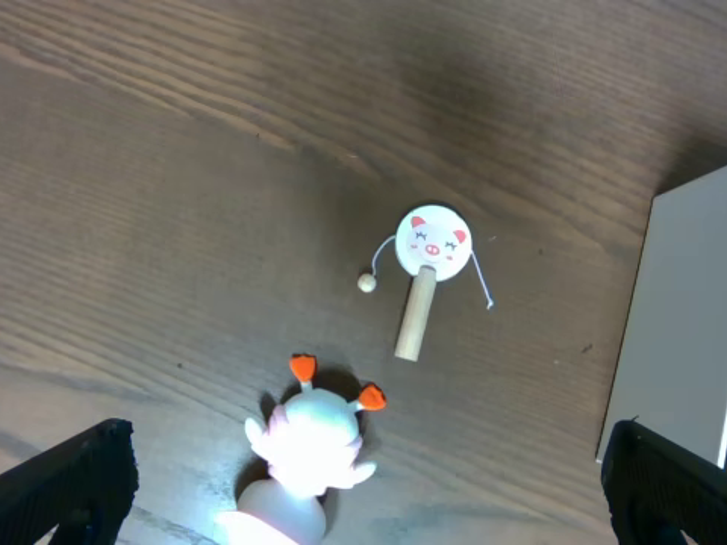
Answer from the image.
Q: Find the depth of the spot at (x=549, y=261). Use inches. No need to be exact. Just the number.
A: 13
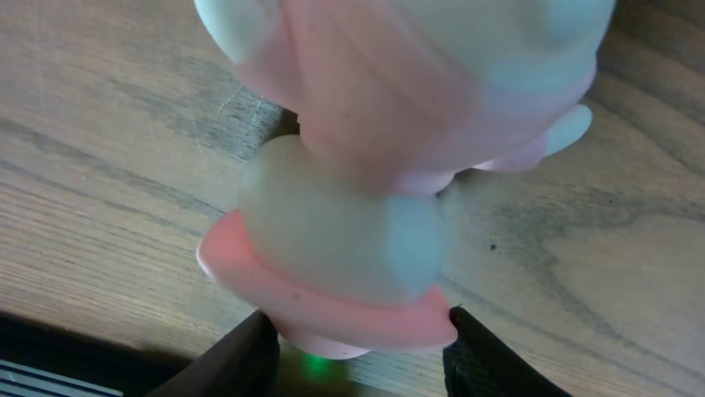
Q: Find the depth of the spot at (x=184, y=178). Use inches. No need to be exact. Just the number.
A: 5
